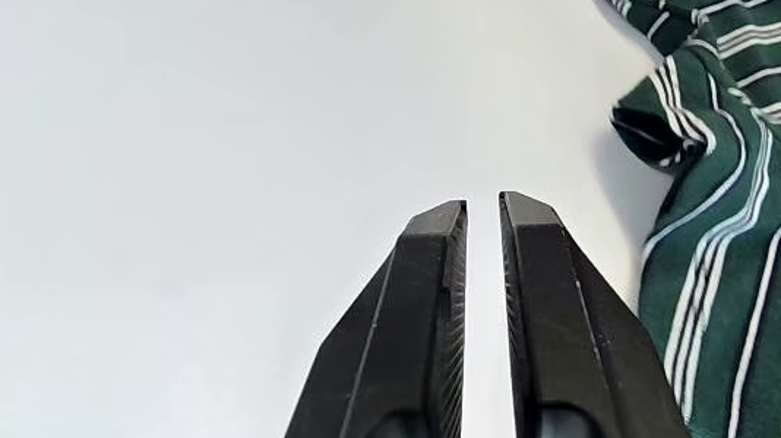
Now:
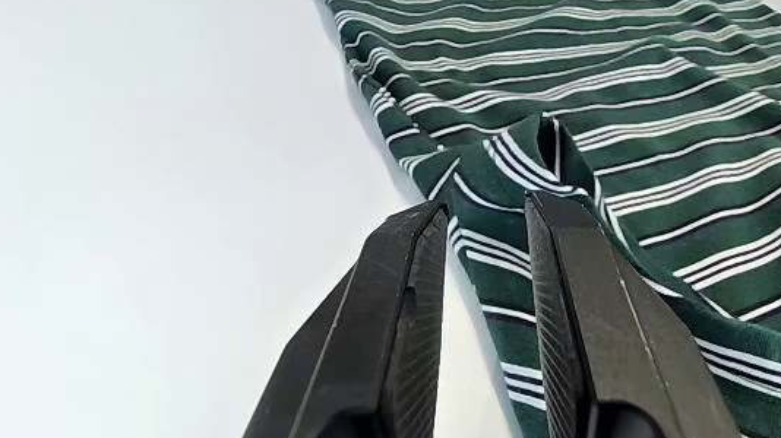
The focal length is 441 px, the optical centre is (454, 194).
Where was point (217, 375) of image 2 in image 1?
hidden
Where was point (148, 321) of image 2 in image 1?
hidden
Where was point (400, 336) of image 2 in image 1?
on the gripper
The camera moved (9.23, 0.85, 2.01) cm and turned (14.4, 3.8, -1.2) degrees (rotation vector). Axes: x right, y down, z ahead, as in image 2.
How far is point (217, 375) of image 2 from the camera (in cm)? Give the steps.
Match in image 1: hidden, so can't triangulate
Estimated depth ≈ 14.2 cm
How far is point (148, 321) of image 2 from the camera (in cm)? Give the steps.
Match in image 1: hidden, so can't triangulate
Estimated depth ≈ 14.9 cm
